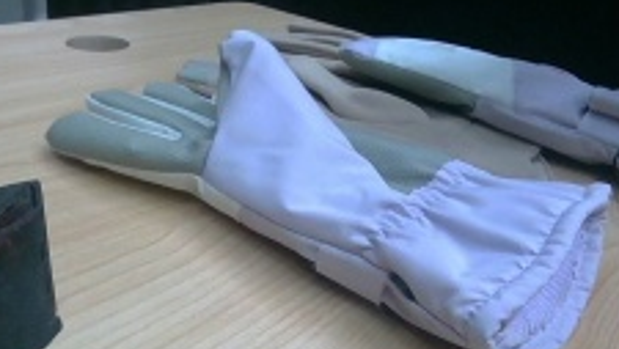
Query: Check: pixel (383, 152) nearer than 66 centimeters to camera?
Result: Yes
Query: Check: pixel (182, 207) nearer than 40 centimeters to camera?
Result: Yes
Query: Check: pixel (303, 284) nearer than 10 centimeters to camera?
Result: No
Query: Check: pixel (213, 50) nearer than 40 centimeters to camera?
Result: No
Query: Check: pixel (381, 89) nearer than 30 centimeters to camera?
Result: No
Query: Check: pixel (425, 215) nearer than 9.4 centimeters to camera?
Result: No
